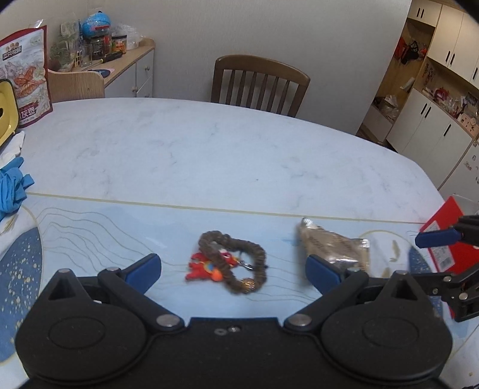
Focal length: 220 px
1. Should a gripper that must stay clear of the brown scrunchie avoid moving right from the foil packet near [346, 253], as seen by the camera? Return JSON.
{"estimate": "no"}
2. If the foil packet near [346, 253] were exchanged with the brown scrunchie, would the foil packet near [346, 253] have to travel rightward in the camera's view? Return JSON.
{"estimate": "no"}
